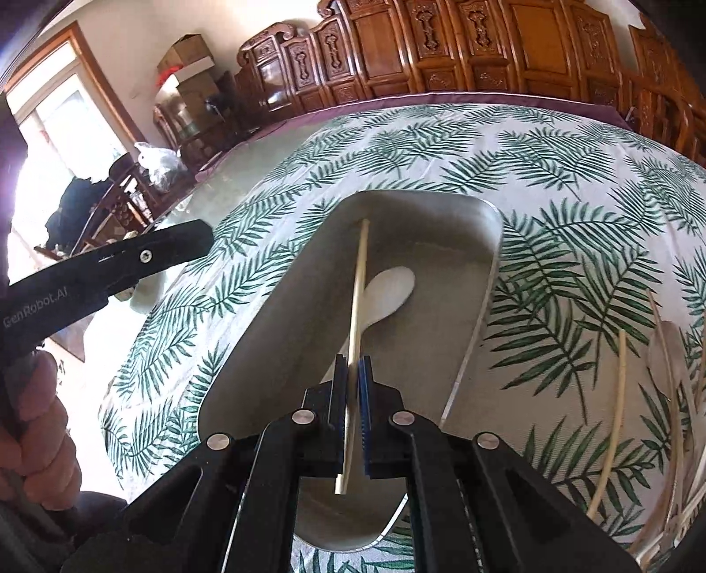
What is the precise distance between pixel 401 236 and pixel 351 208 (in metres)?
0.046

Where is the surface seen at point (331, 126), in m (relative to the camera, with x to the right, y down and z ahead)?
(-0.044, -0.379, 0.516)

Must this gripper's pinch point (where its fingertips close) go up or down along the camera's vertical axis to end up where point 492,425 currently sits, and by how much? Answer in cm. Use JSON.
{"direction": "down", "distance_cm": 3.4}

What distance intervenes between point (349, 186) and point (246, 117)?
1675 mm

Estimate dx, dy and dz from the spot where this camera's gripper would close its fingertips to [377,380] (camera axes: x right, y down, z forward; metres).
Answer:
(0.015, 0.015, 0.035)

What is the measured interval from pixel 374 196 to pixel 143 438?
327mm

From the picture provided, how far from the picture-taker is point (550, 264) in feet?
0.534

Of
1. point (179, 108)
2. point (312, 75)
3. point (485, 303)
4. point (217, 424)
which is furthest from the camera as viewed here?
point (179, 108)

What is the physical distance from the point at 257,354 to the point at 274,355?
14 mm

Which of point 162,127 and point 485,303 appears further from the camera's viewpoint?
point 162,127

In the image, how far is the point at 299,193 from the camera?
1.154 ft

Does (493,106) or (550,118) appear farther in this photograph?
(493,106)

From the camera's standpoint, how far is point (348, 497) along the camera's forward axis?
0.402 feet

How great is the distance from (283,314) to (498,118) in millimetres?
448

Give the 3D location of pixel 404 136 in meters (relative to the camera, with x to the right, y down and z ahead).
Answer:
(0.083, -0.250, 0.363)

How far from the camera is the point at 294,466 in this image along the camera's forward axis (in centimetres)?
5.9

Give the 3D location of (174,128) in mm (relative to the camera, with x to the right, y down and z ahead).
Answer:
(-1144, -1099, 1224)

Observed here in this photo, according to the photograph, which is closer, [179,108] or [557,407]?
[557,407]

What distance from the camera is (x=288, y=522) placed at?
0.137 feet

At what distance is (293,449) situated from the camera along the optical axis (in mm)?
64

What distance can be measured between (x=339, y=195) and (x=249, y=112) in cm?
170.0

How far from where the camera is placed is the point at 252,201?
40.1 centimetres

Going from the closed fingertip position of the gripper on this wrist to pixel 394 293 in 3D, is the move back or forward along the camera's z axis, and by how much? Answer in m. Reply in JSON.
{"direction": "forward", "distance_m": 0.056}

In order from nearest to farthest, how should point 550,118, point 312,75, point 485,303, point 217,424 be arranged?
point 485,303, point 217,424, point 550,118, point 312,75

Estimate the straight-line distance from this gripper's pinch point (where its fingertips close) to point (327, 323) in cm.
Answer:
7.7

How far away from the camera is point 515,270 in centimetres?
17.3

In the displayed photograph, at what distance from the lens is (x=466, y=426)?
0.422ft
